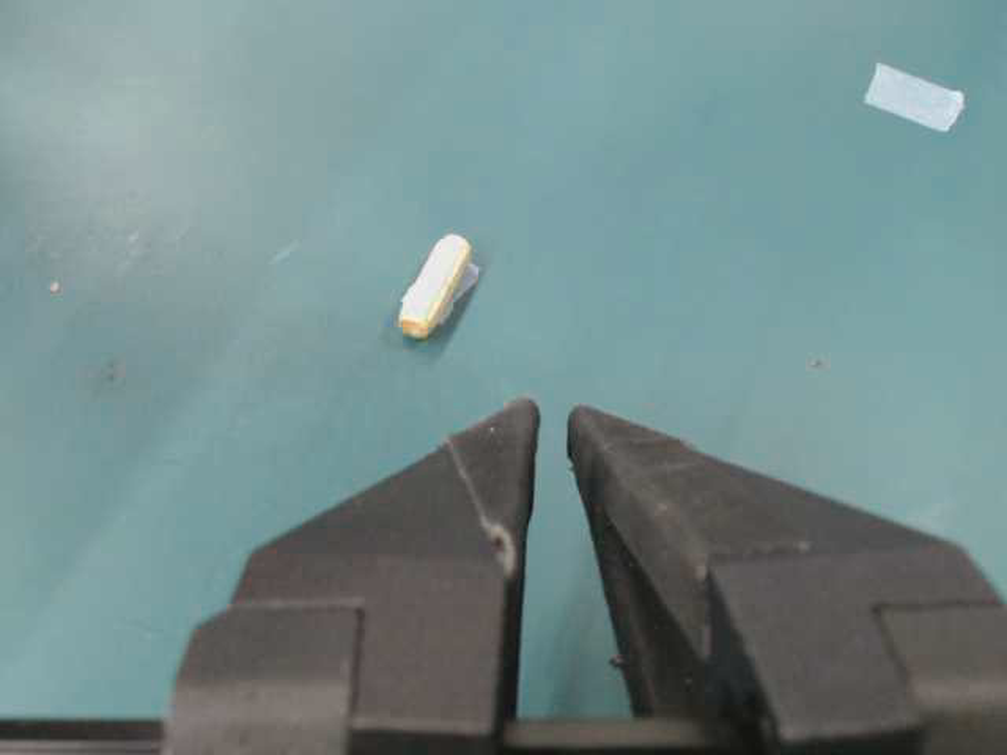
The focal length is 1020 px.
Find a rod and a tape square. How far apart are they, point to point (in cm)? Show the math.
Rod: pixel (436, 283), depth: about 24.6 cm
Tape square: pixel (913, 95), depth: about 32.7 cm
Difference across the image: about 16.3 cm
Depth difference = 32.7 - 24.6 = 8.1 cm
Total distance = sqrt(difference across the image^2 + depth difference^2) = sqrt(16.3^2 + 8.1^2) = 18.2 cm
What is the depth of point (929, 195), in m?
0.31
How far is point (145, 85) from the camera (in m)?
0.27
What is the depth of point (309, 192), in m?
0.26
